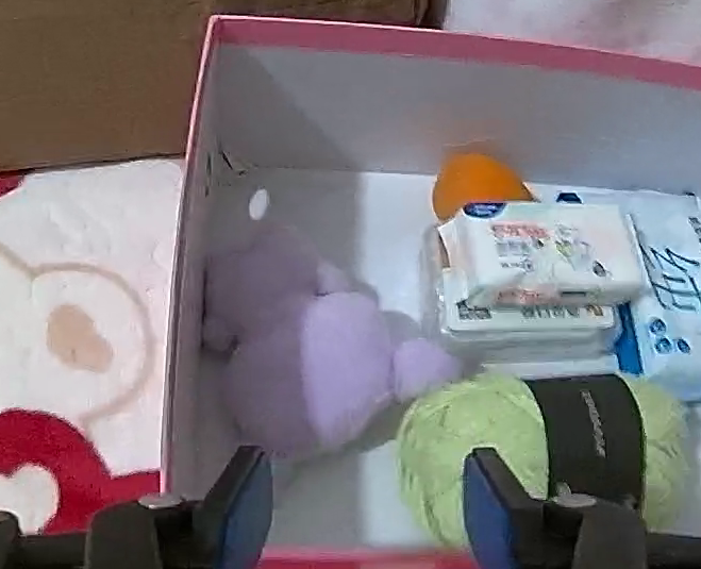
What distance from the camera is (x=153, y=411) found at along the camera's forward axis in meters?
0.347

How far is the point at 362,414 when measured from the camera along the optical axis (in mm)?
322

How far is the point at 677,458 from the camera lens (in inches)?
11.73

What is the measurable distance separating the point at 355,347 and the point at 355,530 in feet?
0.263

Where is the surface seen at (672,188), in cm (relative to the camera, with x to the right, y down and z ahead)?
(18.2, -5.5, 42.4)

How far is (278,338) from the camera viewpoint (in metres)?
0.331

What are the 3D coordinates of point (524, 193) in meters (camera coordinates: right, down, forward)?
(0.085, -0.045, 0.383)

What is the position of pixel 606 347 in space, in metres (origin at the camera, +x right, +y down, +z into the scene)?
(0.122, 0.030, 0.364)

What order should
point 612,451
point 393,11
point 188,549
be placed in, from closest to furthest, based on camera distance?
1. point 188,549
2. point 612,451
3. point 393,11

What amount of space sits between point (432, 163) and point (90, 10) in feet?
0.607

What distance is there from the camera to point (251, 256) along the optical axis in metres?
0.355

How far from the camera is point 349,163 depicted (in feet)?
1.320

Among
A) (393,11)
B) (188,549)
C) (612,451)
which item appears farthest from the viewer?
(393,11)

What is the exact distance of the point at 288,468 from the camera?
340 mm

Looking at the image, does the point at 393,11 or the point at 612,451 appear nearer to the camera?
the point at 612,451

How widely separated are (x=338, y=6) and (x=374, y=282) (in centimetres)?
13.1

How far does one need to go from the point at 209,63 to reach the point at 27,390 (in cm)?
16.9

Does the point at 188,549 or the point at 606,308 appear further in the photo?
the point at 606,308

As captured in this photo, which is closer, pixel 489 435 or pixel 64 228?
pixel 489 435

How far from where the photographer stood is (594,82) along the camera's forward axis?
339 mm

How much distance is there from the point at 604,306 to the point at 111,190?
0.250 meters

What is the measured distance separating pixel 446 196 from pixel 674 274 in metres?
0.123

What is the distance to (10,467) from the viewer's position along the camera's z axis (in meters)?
0.324
